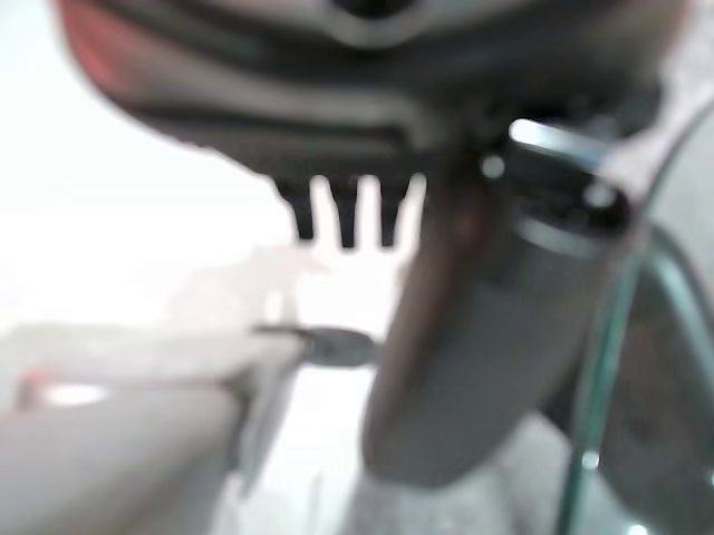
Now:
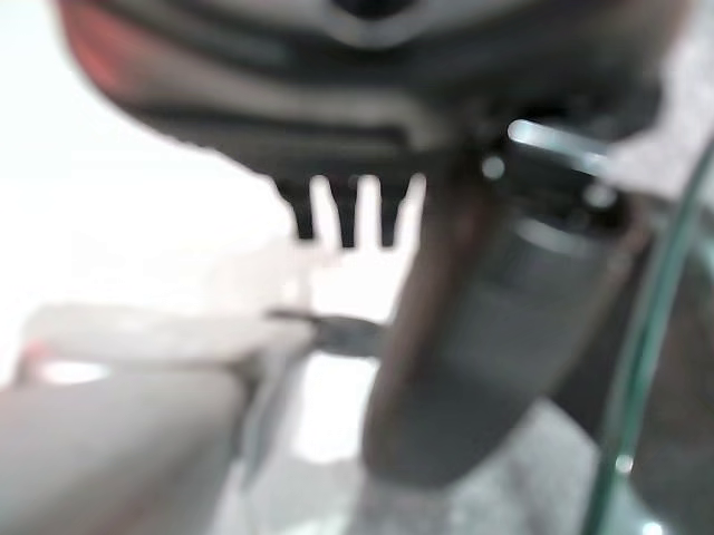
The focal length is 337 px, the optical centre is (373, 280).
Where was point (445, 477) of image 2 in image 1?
on the gripper
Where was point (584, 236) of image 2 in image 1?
on the gripper
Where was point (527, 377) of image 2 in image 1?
on the gripper
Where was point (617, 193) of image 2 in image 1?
on the gripper
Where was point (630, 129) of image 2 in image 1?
on the gripper
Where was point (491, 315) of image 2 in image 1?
on the gripper
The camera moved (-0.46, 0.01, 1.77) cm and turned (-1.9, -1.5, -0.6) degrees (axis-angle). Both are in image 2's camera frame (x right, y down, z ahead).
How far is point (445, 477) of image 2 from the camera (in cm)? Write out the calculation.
Match in image 1: it moves with the camera, so can't triangulate
Depth ≈ 8.4 cm
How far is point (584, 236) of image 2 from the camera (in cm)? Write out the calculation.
Match in image 1: it moves with the camera, so can't triangulate
Depth ≈ 4.6 cm
